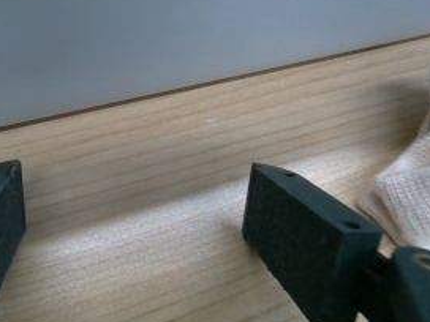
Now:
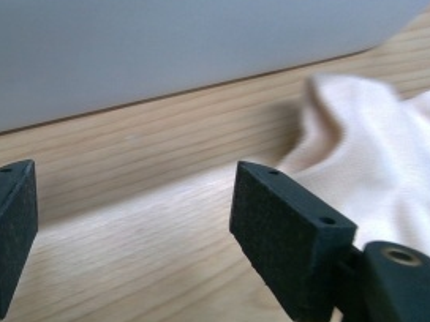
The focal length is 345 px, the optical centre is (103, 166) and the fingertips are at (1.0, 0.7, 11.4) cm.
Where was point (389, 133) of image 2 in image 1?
out of view
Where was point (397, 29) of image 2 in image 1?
out of view
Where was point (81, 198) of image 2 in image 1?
[158, 187]
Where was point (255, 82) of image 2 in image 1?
[358, 58]
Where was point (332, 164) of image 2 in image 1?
out of view
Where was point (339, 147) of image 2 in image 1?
out of view
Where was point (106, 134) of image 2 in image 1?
[184, 117]
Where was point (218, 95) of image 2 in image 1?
[314, 73]
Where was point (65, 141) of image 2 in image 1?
[138, 123]
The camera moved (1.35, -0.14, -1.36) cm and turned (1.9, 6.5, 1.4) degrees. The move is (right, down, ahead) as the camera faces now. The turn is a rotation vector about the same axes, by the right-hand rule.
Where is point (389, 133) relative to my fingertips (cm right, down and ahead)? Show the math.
Match in image 1: out of view, so can't triangulate
Depth by eye ≈ 13.9 cm
Right of the camera ≈ 11.7 cm
Down from the camera ≈ -1.3 cm
From the fingertips = (right, down, depth) - fingertips = (11.7, -1.3, 13.9) - (1.0, 0.7, 11.4) = (10.7, -2.0, 2.5) cm
Between the fingers? no
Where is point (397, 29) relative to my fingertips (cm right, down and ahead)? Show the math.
Match in image 1: out of view, so can't triangulate
Depth by eye ≈ 17.8 cm
Right of the camera ≈ 15.4 cm
Down from the camera ≈ -7.2 cm
From the fingertips = (right, down, depth) - fingertips = (15.4, -7.2, 17.8) - (1.0, 0.7, 11.4) = (14.4, -7.9, 6.4) cm
Between the fingers? no
